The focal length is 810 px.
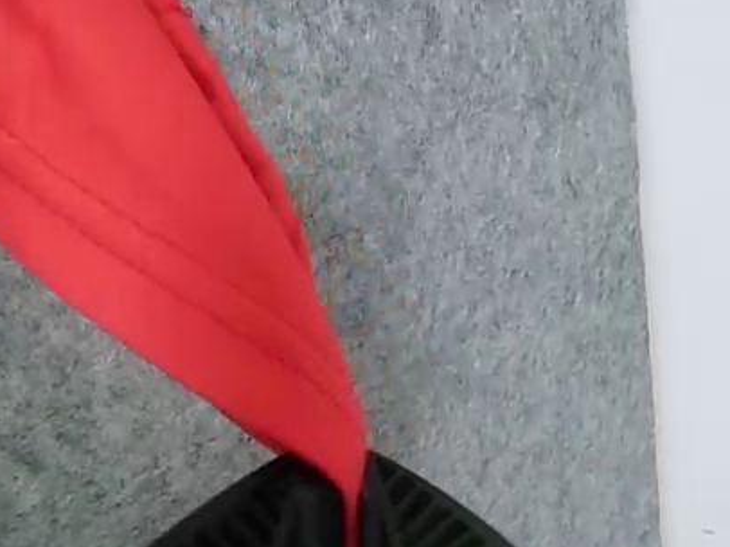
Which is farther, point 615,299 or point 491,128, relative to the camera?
point 615,299

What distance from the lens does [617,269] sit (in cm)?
35.5

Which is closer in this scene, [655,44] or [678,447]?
[655,44]

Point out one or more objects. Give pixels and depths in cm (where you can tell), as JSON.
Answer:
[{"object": "red shirt", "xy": [81, 139]}, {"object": "grey bench", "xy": [493, 173], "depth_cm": 29.6}]

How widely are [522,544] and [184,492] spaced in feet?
0.588

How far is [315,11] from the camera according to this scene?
23.9cm

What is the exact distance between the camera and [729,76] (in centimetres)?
30.7

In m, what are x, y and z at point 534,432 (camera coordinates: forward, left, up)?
(0.347, -0.074, -0.069)

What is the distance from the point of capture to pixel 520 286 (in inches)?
12.54

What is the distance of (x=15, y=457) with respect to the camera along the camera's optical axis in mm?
214

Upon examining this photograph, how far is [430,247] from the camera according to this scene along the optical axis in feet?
0.935

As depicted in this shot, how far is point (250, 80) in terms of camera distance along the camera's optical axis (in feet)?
0.759

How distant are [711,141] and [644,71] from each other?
0.039m

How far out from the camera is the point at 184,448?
0.798 feet

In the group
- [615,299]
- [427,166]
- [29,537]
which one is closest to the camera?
[29,537]

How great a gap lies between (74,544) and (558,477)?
8.61 inches

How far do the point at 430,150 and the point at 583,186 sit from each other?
0.277 feet

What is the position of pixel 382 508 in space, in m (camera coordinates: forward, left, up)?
(0.117, -0.002, -0.035)
